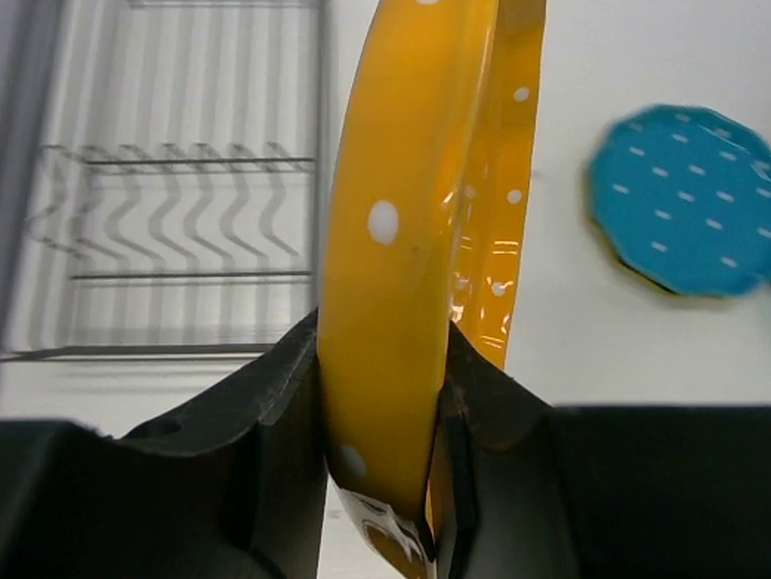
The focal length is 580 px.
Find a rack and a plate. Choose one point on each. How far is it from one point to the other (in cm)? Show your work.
Rack: pixel (151, 227), depth: about 53.7 cm
Plate: pixel (694, 200), depth: about 53.8 cm
Difference across the image: about 50.8 cm
Depth difference = 53.8 - 53.7 = 0.1 cm
Straight-line distance = sqrt(difference across the image^2 + depth difference^2) = sqrt(50.8^2 + 0.1^2) = 50.8 cm
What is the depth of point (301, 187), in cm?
55.9
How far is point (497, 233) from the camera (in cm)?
24.5
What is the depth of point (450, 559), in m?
0.075
